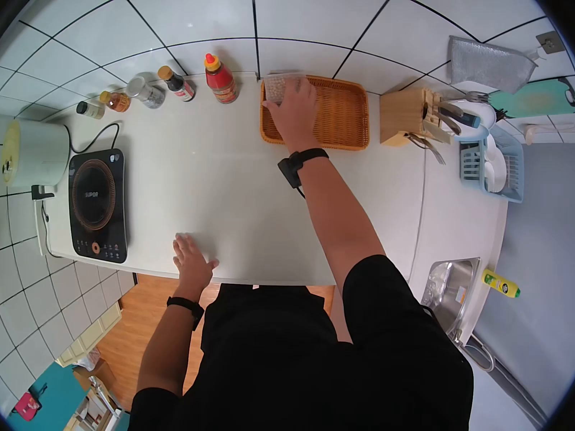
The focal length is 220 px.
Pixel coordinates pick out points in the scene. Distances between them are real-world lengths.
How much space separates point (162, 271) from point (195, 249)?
0.145 metres

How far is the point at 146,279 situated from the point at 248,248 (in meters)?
1.504

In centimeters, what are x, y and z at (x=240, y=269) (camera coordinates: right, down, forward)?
(-13.7, 15.8, 61.7)

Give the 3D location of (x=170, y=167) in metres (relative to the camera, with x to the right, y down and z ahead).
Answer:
(-0.339, -0.141, 0.566)

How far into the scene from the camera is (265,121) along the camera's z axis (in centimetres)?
55.8

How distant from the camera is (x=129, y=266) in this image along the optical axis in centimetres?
57.0

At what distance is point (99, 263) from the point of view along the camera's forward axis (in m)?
0.554

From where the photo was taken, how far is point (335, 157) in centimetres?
59.3

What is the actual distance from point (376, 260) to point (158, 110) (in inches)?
26.90

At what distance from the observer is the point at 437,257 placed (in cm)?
69.7

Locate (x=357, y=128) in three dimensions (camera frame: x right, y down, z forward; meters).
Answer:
(0.204, -0.253, 0.585)

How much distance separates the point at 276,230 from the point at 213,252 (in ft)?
0.659

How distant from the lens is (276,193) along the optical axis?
57.3 centimetres

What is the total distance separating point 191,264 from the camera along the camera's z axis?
526 millimetres

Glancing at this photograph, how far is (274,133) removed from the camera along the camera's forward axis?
55.9 centimetres

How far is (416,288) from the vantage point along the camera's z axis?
0.712m

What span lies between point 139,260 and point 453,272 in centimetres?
148.5

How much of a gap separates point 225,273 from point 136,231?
1.049 feet
